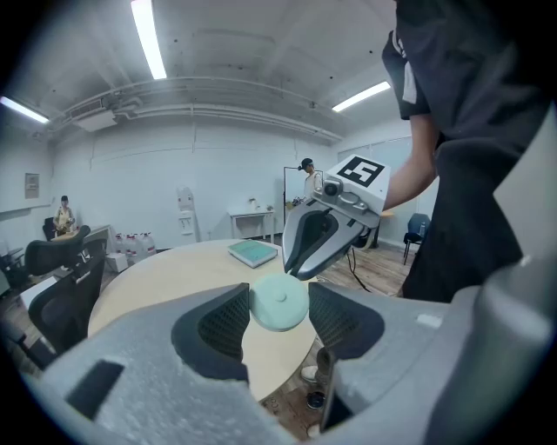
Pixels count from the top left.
straight-line distance the disc located at (278,304) to the spot at (312,145):
14.2 ft
the spot at (191,190) range from camera:
7.7 ft
the spot at (275,195) observed depth:
10.7 ft
the spot at (312,145) farther than the spot at (189,211) by:
4.5 ft
the spot at (220,160) camera depth:
8.4 ft
lens-to-disc located at (278,304) distance:
0.3 ft
the spot at (172,197) depth from viewpoint:
7.2 ft
direct distance the spot at (172,197)–the spot at (275,195):
7.6 ft
